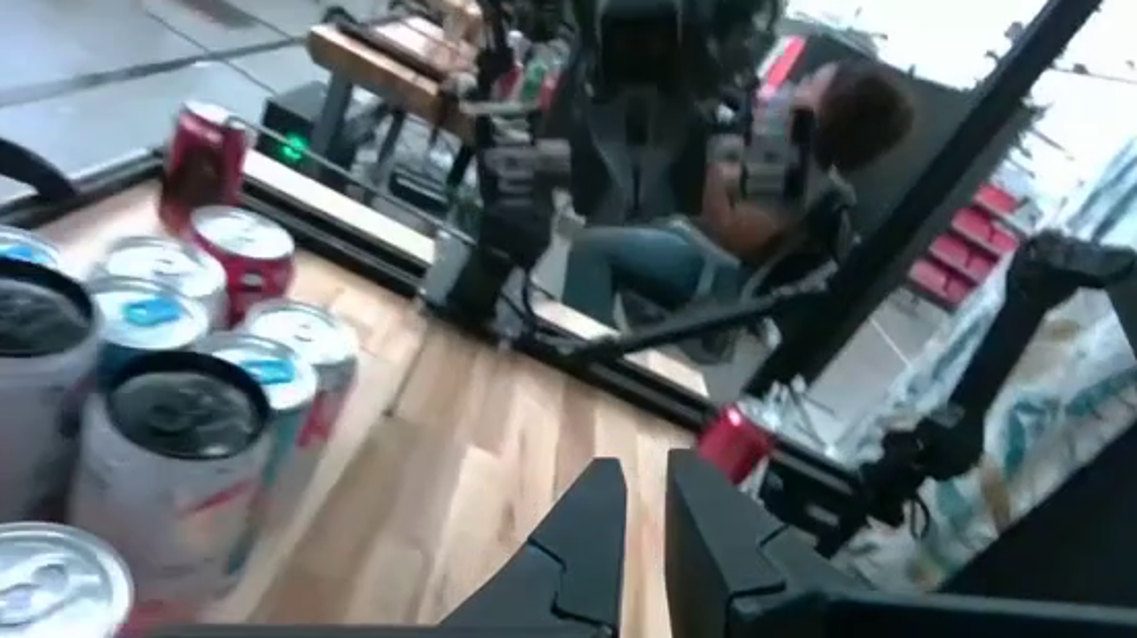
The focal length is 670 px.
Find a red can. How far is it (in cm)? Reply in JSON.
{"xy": [213, 134], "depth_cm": 60.3}
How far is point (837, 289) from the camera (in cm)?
73.9
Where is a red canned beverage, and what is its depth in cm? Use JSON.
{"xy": [738, 441], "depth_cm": 65.2}
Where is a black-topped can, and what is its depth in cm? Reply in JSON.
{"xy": [176, 427], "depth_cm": 22.1}
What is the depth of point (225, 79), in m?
3.375
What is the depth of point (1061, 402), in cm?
200.9
